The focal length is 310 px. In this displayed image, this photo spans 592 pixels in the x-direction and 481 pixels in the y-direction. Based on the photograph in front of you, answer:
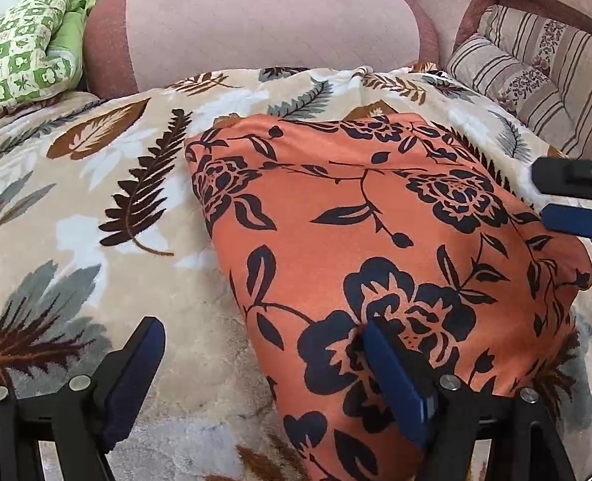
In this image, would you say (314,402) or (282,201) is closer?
(314,402)

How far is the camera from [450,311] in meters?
0.128

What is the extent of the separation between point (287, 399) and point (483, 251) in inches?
5.34

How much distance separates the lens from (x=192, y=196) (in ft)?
0.797

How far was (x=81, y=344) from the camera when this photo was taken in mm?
146

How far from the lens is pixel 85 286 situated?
6.91 inches

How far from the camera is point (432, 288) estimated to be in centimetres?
13.5

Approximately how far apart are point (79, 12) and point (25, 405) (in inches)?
30.11

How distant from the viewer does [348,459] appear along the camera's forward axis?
0.087 m

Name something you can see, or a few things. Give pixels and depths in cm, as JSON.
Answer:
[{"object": "pink bolster", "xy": [264, 32], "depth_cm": 46.6}, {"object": "beige leaf-print blanket", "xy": [64, 216], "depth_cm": 21.8}, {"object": "folded orange floral cloth", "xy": [363, 246], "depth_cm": 14.4}]

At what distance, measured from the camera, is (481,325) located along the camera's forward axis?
0.122 metres

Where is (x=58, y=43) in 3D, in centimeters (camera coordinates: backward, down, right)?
(-33.1, -35.9, -40.9)

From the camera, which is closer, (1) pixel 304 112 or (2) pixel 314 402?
(2) pixel 314 402

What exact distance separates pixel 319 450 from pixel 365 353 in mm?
40

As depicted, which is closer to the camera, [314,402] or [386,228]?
[314,402]

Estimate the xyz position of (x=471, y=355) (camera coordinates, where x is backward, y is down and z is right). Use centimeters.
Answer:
(-11.5, 5.1, 8.1)

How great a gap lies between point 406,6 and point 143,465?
2.891 feet

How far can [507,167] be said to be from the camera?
11.56 inches
